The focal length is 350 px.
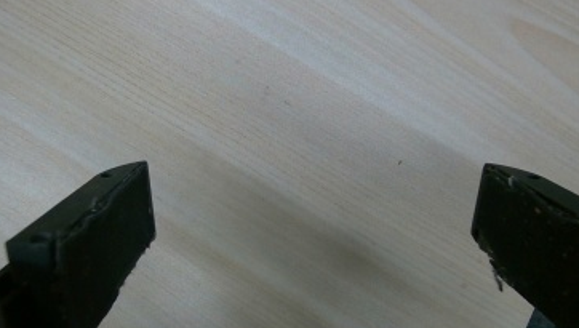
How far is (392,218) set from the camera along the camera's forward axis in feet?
0.446

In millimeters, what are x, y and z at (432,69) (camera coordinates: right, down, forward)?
(59, -39, 143)

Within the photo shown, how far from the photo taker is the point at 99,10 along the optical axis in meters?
0.140

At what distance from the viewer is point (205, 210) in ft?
0.436

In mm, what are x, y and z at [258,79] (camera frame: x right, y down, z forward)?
(-13, -34, 139)

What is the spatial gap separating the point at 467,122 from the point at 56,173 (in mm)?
164

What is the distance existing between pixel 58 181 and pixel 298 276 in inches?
3.89

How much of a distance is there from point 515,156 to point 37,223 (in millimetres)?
158

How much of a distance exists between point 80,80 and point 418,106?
0.447 feet

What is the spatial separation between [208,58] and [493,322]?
0.152 metres

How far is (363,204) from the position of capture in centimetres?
13.6

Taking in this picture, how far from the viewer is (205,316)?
12.9 centimetres

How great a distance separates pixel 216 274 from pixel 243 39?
94 mm

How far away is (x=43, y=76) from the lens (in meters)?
0.135

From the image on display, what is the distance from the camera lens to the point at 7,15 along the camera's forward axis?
138mm

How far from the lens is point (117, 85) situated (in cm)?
13.6

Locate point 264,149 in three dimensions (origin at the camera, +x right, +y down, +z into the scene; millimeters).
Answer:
(-10, -6, 136)

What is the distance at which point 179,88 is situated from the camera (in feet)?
0.450
